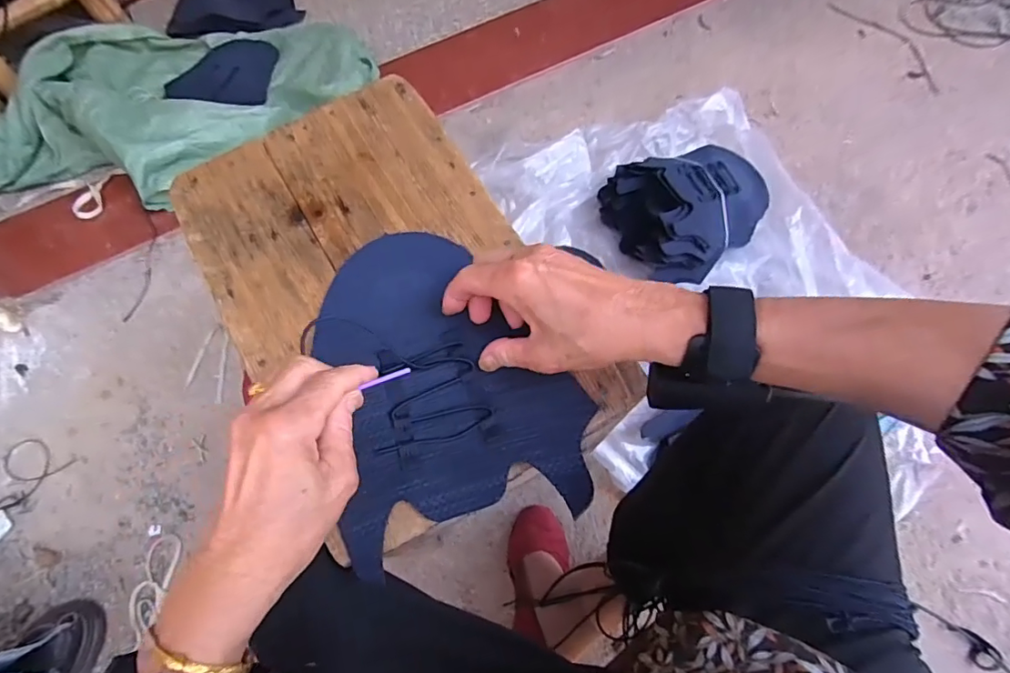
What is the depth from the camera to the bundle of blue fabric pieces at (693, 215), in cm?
87.6
